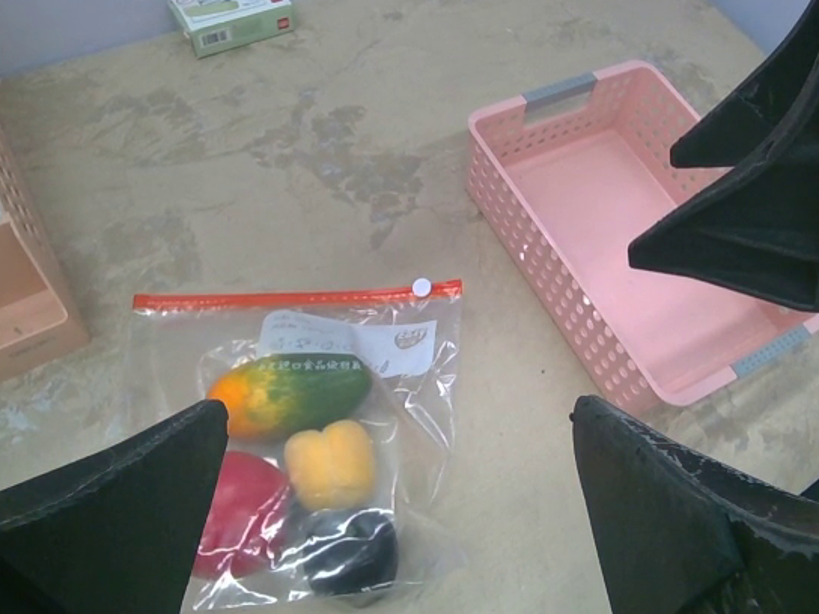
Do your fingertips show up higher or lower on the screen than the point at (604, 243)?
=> lower
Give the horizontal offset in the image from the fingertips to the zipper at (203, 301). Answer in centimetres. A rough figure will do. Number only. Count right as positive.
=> -18
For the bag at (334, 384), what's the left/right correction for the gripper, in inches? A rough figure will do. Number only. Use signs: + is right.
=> -2
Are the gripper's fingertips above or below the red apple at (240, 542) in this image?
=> above
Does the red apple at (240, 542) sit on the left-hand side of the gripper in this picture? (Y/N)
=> Y
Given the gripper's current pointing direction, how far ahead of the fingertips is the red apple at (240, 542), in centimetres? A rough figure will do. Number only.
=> 5
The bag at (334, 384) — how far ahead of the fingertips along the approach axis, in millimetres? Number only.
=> 155
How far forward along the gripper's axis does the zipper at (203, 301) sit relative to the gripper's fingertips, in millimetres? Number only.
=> 251
